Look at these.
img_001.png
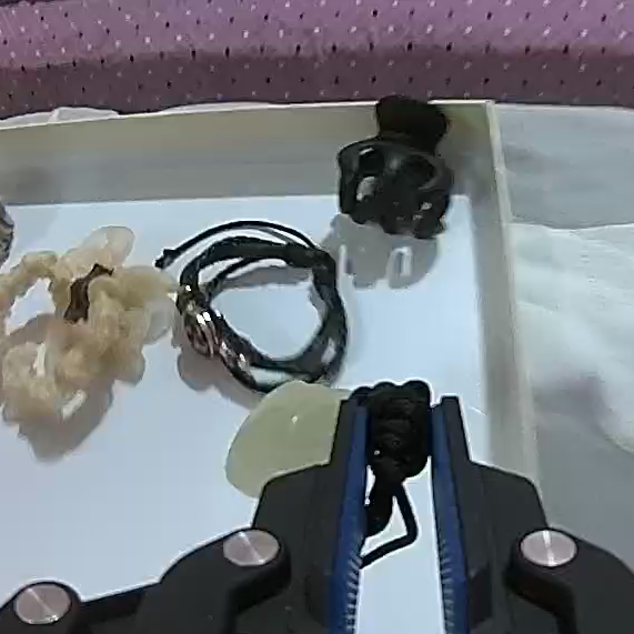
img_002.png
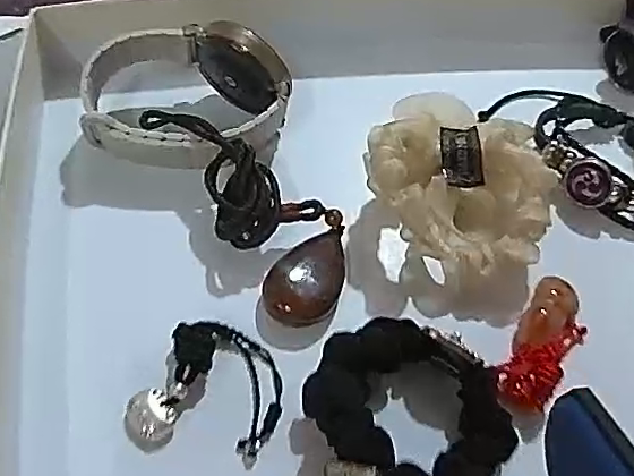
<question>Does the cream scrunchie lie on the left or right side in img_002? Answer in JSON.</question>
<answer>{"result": "right"}</answer>
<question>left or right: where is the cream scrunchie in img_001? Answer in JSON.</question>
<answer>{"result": "left"}</answer>
